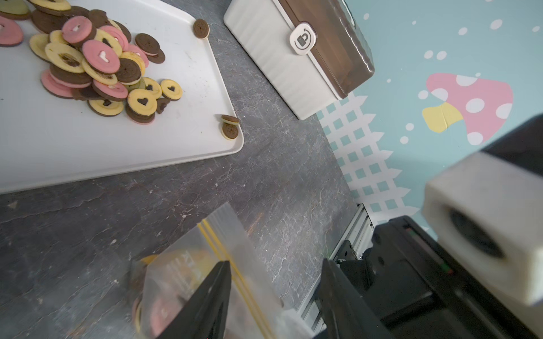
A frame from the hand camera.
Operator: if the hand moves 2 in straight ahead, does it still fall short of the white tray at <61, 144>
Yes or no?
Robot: Yes.
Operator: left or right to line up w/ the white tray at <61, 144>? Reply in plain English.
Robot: With the gripper as reference, the white tray at <61, 144> sits to the left.
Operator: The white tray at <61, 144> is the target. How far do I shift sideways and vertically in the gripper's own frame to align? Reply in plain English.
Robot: In the end effector's frame, pointing the fingers straight at the white tray at <61, 144> calls for a shift of 8.2 in to the left and 0.8 in up.
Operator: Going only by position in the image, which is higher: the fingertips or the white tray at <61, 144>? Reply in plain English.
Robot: In the image, the white tray at <61, 144> appears higher than the fingertips.
